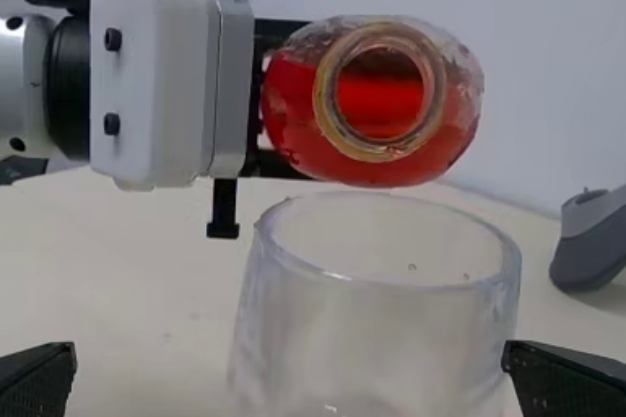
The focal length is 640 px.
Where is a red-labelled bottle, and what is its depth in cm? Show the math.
Pixel: (369, 105)
Edges: (262, 101), (480, 101)
Size in the image = 480 - 262 = 218 px
Real size: about 5.7 cm
Distance from the camera = focal length * real size / size in the image = 640 * 5.7 / 218 = 16.7 cm
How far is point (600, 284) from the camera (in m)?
0.483
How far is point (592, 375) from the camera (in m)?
0.081
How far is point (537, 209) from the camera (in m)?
0.651
